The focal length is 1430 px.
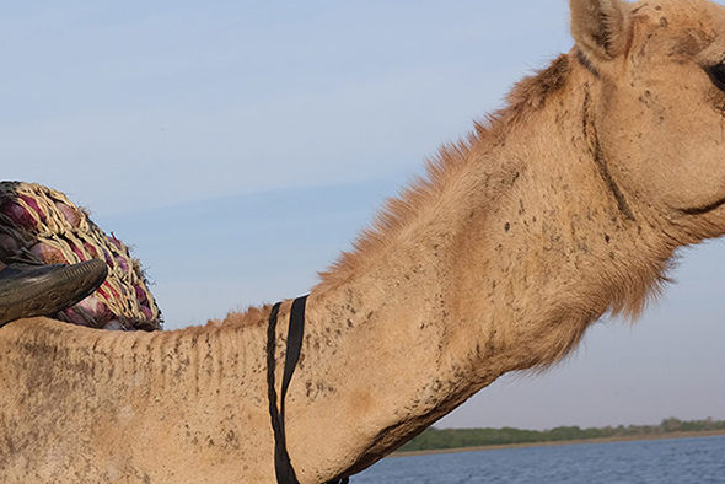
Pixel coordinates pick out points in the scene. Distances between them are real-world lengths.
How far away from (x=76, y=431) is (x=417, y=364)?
1.12 metres

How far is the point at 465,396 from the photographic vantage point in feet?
13.6

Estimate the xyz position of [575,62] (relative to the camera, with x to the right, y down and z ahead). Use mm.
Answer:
(628, -532, 4239)

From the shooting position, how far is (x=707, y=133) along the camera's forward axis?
3.93 metres

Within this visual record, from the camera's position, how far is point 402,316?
4108 millimetres

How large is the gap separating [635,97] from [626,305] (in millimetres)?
586

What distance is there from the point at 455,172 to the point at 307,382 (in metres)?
0.77

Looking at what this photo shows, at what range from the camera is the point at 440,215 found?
4.21 meters

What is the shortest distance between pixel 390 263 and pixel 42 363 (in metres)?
1.20

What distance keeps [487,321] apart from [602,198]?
0.48 metres

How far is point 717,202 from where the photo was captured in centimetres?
397

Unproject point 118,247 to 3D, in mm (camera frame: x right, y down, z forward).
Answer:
(-951, 22, 5539)

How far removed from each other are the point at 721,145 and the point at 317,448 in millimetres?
1406

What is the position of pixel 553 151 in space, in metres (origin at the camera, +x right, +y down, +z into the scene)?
(0.55, -0.26, 4.15)

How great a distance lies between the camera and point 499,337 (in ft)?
13.2

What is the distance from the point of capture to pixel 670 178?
13.0ft

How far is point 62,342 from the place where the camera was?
15.1ft

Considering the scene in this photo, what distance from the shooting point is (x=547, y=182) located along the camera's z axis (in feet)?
13.5
